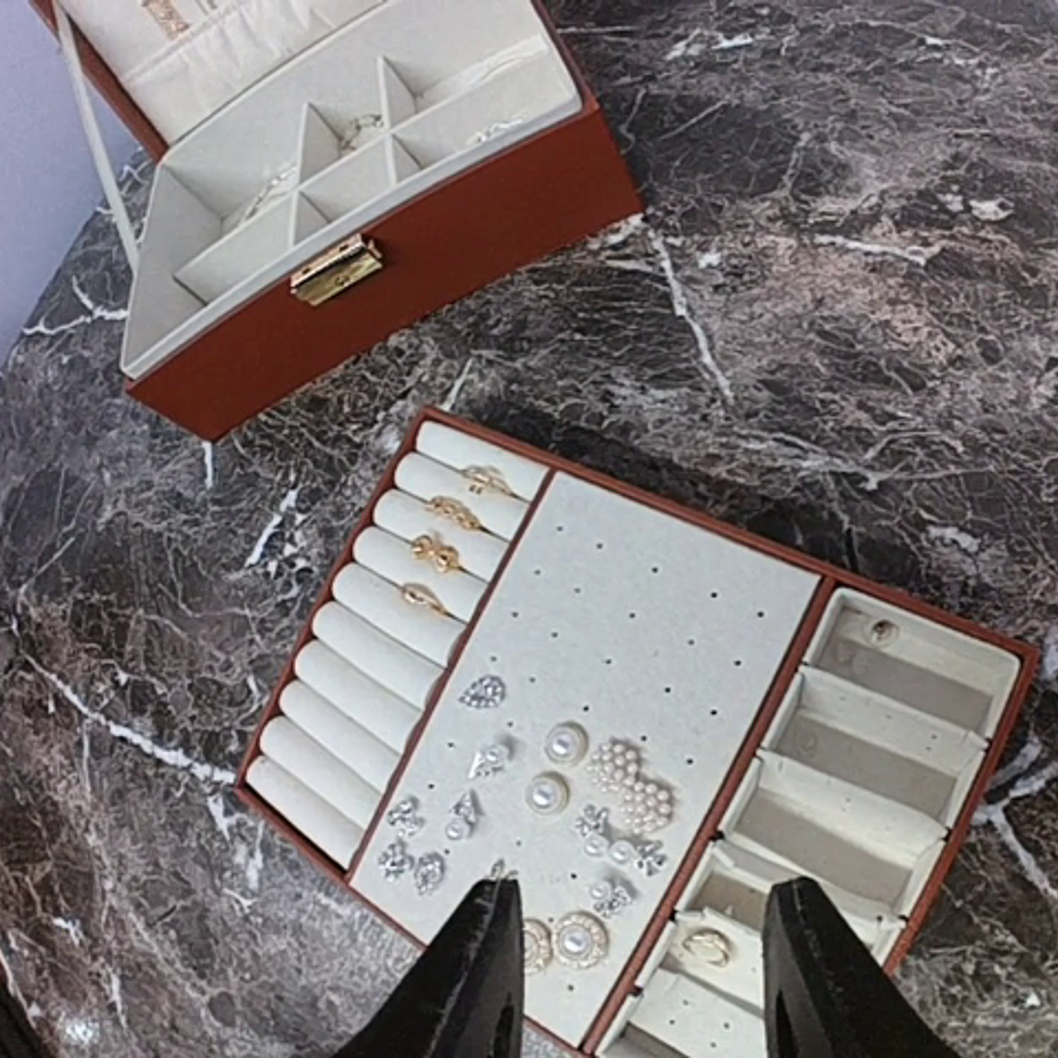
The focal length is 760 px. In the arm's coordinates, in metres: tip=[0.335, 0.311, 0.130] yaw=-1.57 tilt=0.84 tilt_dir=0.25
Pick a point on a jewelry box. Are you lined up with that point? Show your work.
Jewelry box: pixel (560, 682)
Going straight down, the gripper lands at: (744, 860)
Gap right in the picture ≈ -0.051 m
Gap up in the picture ≈ 0.050 m
Picture right, in the arm's axes = (cos(yaw), sin(yaw)) = (cos(-1.57), sin(-1.57)) = (0.001, -1.000)
Picture up, in the arm's axes = (-sin(yaw), cos(yaw)) = (1.000, 0.001)
Move = gap right × picture right + gap up × picture up = -0.051 × (0.001, -1.000) + 0.050 × (1.000, 0.001) = (0.050, 0.051) m
New position = tip + move = (0.335, 0.311) + (0.050, 0.051) = (0.385, 0.362) m
Length of the move = √(0.050² + 0.051²) = 0.071 m
Lined up (within 0.02 m)? 0.071 ≥ 0.02, so no
